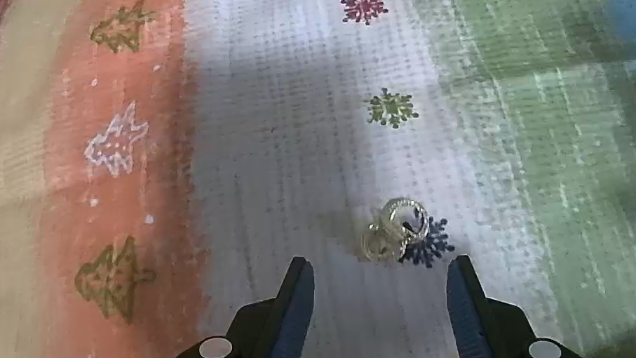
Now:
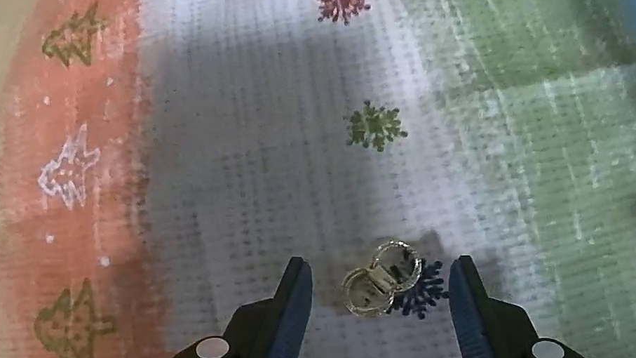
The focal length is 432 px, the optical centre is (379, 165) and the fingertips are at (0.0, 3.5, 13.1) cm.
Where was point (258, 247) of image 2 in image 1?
[291, 203]
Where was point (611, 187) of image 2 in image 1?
[593, 163]
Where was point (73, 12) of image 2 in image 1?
[120, 6]
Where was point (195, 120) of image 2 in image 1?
[237, 100]
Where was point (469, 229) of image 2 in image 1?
[469, 193]
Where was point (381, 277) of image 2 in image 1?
[396, 230]
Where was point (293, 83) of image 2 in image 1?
[322, 72]
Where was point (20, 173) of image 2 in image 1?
[67, 145]
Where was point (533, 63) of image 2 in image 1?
[525, 60]
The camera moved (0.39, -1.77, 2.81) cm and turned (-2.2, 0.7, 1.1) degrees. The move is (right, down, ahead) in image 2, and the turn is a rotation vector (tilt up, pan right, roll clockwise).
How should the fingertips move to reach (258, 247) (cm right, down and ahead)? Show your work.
Same point in image 1: (291, 203)
Lens distortion: small
With the camera's turn undone = (291, 203) rotated by (2.2, -0.7, -1.1) degrees = (286, 188)
Shift in y = 188 − 247 = -59 px
Pixels from centre = 188 − 165 = 23 px
Depth = (focal length × move down − pixels from centre × move ahead) / shift = (432 × (-1.77) − 23 × 2.81) / (-59) = (-764.64 − 64.63) / (-59) = -829.27 / (-59) = 14.1 cm
Right of the camera ≈ -4.1 cm
Down from the camera ≈ 2.8 cm
Offset = (right, down, depth) − fingertips = (-4.1, 2.8, 14.1) − (0.0, 3.5, 13.1) = (-4.1, -0.7, 1.0) cm
Between the fingers? maybe
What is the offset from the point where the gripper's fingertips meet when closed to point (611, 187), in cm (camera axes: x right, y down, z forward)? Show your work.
Same point in image 1: (593, 163)
Lens distortion: significant, but it mostly cancels in the depth
With the camera's turn undone = (593, 163) rotated by (2.2, -0.7, -1.1) degrees = (586, 142)
Shift in y = 142 − 187 = -45 px
Pixels from centre = 142 − 165 = -23 px
Depth = (focal length × move down − pixels from centre × move ahead) / shift = (432 × (-1.77) − (-23) × 2.81) / (-45) = (-764.64 − (-64.63)) / (-45) = -700.01 / (-45) = 15.6 cm
Right of the camera ≈ 9.3 cm
Down from the camera ≈ 0.9 cm
Offset = (right, down, depth) − fingertips = (9.3, 0.9, 15.6) − (0.0, 3.5, 13.1) = (9.3, -2.6, 2.5) cm
Between the fingers? no
